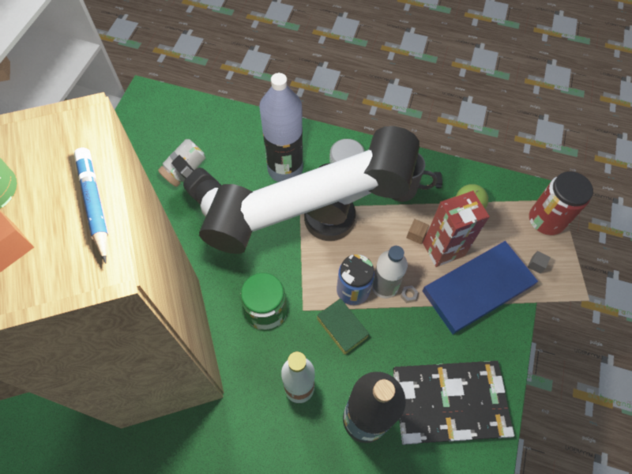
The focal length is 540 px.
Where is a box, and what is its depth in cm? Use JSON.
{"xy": [479, 287], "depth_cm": 116.1}
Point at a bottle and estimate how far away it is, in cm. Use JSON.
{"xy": [282, 129], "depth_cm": 112.3}
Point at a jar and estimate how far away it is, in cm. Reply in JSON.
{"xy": [188, 156], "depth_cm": 119.8}
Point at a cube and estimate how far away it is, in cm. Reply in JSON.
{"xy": [417, 231], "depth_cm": 121.2}
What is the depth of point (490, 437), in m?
1.040
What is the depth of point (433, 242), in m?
1.175
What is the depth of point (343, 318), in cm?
112.6
